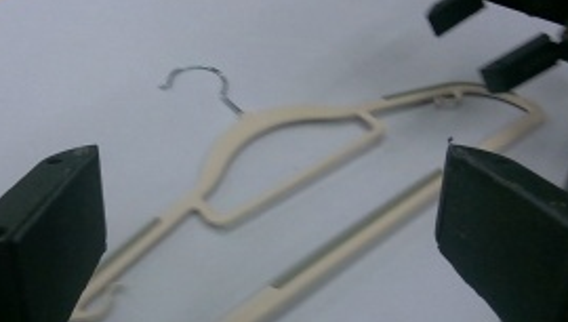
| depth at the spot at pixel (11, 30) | 0.387 m. |
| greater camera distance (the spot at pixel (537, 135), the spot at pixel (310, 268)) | The spot at pixel (537, 135). |
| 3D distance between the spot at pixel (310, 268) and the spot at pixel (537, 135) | 0.226 m. |
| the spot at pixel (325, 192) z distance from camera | 0.308 m. |
